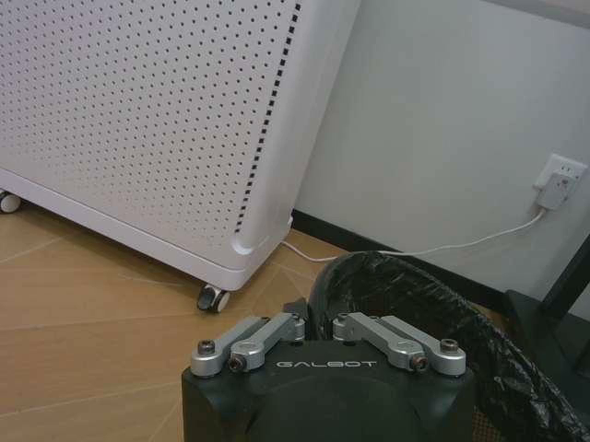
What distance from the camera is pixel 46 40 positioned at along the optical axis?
1.891 feet

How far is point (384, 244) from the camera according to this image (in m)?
1.048

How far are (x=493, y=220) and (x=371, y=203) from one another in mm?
316

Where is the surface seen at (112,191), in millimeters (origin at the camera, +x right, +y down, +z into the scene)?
(-325, -60, 632)

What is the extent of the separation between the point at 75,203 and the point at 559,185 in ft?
3.435

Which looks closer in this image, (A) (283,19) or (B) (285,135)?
(A) (283,19)

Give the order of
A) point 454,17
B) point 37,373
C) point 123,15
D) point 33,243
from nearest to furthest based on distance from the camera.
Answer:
point 37,373, point 123,15, point 33,243, point 454,17

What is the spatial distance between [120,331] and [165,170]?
26.1cm

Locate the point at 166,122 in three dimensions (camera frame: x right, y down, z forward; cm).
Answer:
(-20.3, -16.2, 56.0)

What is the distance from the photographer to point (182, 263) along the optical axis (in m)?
0.634

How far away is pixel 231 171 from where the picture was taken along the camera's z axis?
556mm

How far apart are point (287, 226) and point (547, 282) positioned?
2.312 feet

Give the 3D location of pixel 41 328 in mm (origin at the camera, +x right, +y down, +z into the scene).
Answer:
(-369, 146, 516)

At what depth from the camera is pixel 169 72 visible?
1.752 ft

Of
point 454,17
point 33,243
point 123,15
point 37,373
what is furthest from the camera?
point 454,17

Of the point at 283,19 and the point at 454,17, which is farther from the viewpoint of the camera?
the point at 454,17

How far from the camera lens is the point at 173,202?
0.602m

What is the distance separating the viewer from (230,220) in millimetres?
583

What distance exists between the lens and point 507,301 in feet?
3.008

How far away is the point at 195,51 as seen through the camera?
0.513m

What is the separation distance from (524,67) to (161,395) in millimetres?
976

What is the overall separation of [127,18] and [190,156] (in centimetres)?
21.5

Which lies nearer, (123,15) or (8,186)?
(123,15)
